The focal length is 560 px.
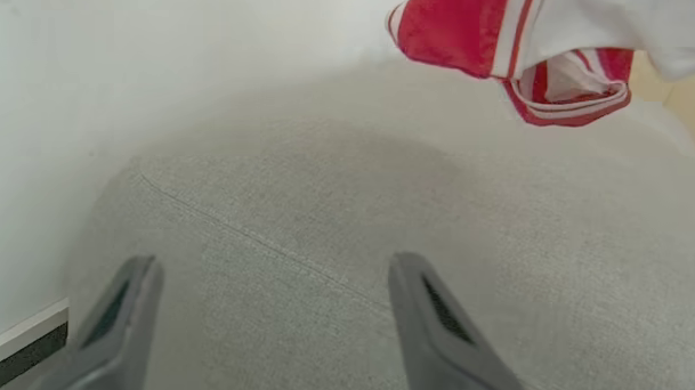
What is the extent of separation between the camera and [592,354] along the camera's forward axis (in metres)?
0.370

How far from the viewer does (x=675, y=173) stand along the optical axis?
0.706 m

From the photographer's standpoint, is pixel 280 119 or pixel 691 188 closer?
pixel 280 119

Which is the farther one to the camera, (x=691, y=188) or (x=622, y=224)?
(x=691, y=188)

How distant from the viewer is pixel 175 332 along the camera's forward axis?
0.408 m

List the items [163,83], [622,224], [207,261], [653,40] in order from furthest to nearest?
[163,83] > [622,224] > [207,261] > [653,40]

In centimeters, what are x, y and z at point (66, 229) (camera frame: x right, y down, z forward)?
(-31.3, 3.8, 57.9)

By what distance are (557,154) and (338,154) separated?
257mm

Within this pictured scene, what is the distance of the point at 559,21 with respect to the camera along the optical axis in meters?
0.329

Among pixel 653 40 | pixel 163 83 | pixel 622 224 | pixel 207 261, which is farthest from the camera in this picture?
pixel 163 83

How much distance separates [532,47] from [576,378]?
0.655ft

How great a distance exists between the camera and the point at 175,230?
409 millimetres

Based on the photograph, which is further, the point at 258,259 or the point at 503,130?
the point at 503,130

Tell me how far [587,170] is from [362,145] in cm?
24.2

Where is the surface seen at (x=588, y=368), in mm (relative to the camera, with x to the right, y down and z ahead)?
(148, 108, 361)

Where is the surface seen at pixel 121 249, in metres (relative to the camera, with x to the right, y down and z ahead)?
(-0.180, 0.043, 0.421)

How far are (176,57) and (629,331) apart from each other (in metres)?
0.526

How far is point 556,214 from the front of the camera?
48.8cm

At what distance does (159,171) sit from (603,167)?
455 mm

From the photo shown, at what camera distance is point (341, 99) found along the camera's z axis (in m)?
0.617

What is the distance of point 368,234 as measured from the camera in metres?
0.411

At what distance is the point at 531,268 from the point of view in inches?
16.42

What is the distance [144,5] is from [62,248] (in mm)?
282
